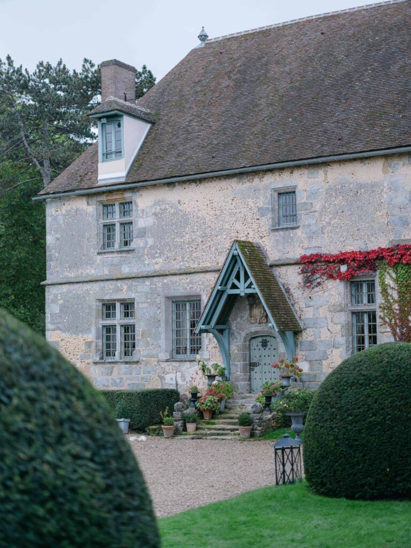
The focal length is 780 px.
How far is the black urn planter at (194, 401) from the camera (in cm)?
1734.4
